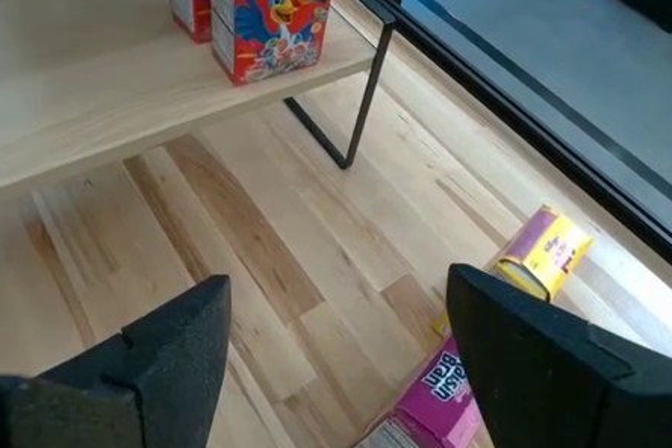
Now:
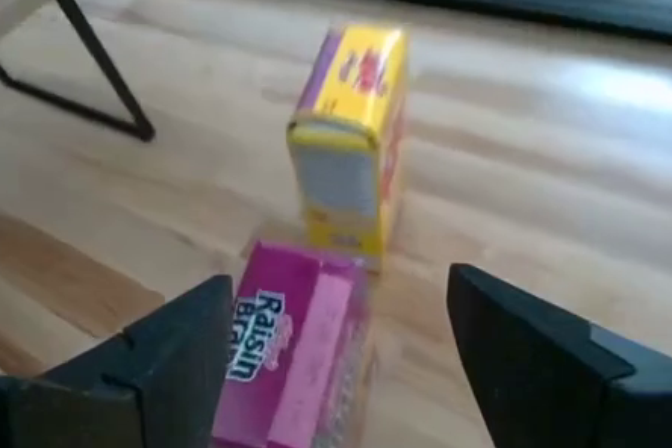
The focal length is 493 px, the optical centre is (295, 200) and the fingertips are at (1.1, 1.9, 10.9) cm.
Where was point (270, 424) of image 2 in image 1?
[449, 429]
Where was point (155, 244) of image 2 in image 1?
[324, 249]
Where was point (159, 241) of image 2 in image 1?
[326, 247]
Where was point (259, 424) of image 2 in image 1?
[443, 426]
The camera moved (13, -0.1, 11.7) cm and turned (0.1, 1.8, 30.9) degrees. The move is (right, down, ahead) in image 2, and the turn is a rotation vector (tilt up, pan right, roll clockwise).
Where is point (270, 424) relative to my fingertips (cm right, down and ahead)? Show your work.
Match in image 1: (449, 429)
Lens distortion: small
Corrected for the turn = (449, 429) rotated by (-0.1, -1.8, -30.9) degrees = (527, 321)
Parallax in x = 527 - 270 = 257 px
Pixels from centre = 527 - 295 = 232 px
Depth = (focal length * move right - pixels from centre * move ahead) / parallax = (493 * 13 - 232 * 11.7) / 257 = (6409 - 2714.4) / 257 = 3694.6 / 257 = 14.4 cm
Right of the camera = (x - centre x) * depth / focal length = (270 - 295) * 14.4 / 493 = -0.7 cm
Down from the camera = (y - centre y) * depth / focal length = (424 - 200) * 14.4 / 493 = 6.5 cm
Offset = (right, down, depth) - fingertips = (-0.7, 6.5, 14.4) - (1.1, 1.9, 10.9) = (-1.8, 4.6, 3.5) cm
Would the fingertips close on that exact spot? no
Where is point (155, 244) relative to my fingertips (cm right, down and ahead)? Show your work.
Match in image 1: (324, 249)
Lens distortion: small
Corrected for the turn = (324, 249) rotated by (-0.1, -1.8, -30.9) degrees = (330, 232)
Parallax in x = 330 - 155 = 175 px
Pixels from centre = 330 - 295 = 35 px
Depth = (focal length * move right - pixels from centre * move ahead) / parallax = (493 * 13 - 35 * 11.7) / 175 = (6409 - 409.5) / 175 = 5999.5 / 175 = 34.3 cm
Right of the camera = (x - centre x) * depth / focal length = (155 - 295) * 34.3 / 493 = -9.7 cm
Down from the camera = (y - centre y) * depth / focal length = (244 - 200) * 34.3 / 493 = 3.1 cm
Offset = (right, down, depth) - fingertips = (-9.7, 3.1, 34.3) - (1.1, 1.9, 10.9) = (-10.8, 1.2, 23.4) cm
Would the fingertips close on that exact spot? no
